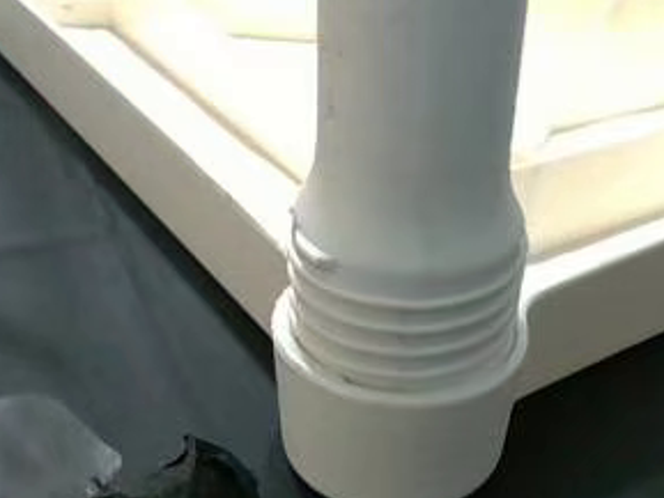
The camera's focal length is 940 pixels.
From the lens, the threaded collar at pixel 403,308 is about 0.15 m away.
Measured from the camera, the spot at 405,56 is 0.14 m away.
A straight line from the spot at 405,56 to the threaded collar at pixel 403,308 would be 0.04 m long.
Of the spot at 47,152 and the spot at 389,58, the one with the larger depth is the spot at 47,152.
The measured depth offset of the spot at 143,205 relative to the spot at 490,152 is 0.14 m.
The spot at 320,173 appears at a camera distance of 0.15 m.
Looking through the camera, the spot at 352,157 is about 0.15 m away.
